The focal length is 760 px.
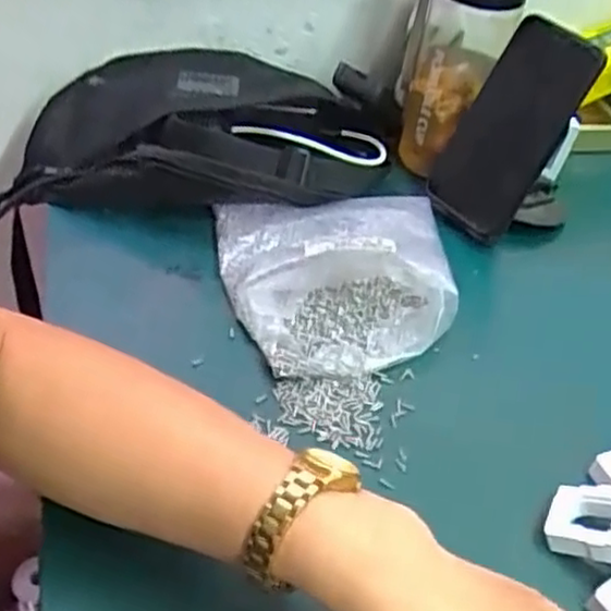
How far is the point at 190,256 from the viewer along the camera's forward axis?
1.824 ft

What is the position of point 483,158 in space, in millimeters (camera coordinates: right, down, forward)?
(146, -121, 619)

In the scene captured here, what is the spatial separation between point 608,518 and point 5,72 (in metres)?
0.585

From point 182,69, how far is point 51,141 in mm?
127

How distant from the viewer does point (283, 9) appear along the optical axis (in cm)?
67.2

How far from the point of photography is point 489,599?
11.35 inches

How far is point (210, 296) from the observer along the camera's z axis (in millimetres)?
541

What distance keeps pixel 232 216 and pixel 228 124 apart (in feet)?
0.275

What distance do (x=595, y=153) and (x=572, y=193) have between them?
0.046 m

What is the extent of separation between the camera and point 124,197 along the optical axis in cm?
58.8

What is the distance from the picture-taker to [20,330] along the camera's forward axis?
0.368 m

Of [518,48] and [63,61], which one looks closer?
[518,48]

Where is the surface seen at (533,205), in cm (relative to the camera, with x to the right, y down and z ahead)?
(19.1, -8.4, 63.0)

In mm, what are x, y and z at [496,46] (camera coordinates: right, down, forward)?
(152, -207, 595)

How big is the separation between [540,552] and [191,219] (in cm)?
33.3

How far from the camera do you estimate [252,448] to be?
33.2cm

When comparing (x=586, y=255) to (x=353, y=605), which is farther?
(x=586, y=255)

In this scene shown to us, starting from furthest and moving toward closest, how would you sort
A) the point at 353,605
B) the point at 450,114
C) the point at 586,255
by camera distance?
the point at 586,255
the point at 450,114
the point at 353,605

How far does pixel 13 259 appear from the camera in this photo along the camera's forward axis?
0.667 metres

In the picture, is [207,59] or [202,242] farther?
[207,59]

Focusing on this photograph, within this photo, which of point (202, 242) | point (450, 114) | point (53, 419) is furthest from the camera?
point (450, 114)

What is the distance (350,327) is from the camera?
51.8 centimetres

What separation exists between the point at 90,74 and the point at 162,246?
194 millimetres
